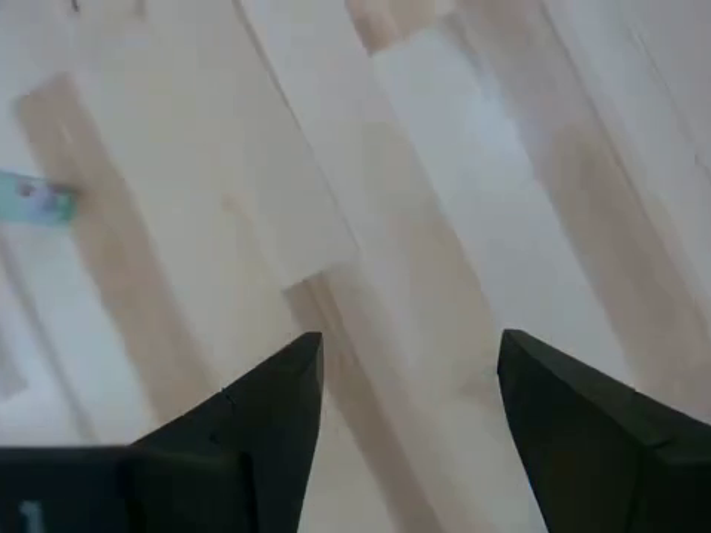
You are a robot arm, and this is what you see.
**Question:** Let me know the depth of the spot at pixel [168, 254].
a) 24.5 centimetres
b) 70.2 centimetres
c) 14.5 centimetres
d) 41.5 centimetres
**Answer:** a

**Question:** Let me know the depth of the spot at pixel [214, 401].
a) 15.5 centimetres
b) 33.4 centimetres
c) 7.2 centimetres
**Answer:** c

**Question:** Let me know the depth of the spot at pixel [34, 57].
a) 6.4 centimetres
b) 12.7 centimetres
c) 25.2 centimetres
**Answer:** c

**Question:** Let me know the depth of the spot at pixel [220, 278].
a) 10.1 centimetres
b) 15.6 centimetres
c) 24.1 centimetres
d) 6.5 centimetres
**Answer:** c

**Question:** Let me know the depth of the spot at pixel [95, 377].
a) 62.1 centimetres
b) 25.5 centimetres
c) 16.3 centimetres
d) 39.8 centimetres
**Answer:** b

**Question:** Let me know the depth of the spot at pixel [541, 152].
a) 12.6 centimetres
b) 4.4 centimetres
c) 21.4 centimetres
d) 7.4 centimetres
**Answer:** c

